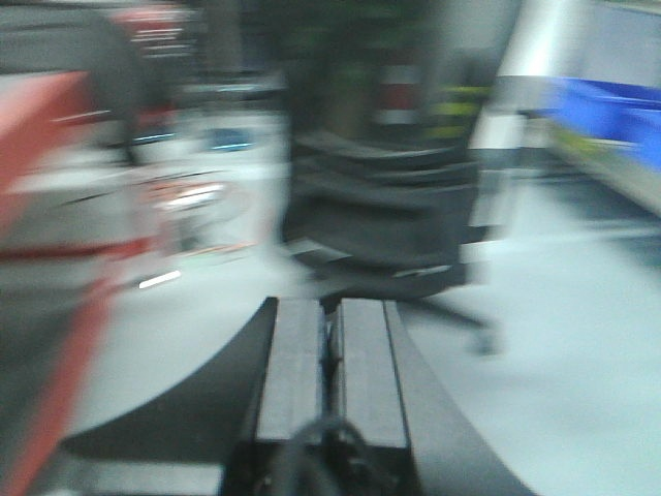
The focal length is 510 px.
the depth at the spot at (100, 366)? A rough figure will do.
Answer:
approx. 1.36 m
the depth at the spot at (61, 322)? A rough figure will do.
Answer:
approx. 1.48 m
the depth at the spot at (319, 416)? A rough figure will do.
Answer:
approx. 0.07 m
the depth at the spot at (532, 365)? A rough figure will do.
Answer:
approx. 1.41 m
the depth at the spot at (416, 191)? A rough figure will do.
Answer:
approx. 1.14 m
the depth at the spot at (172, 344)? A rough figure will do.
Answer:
approx. 1.44 m
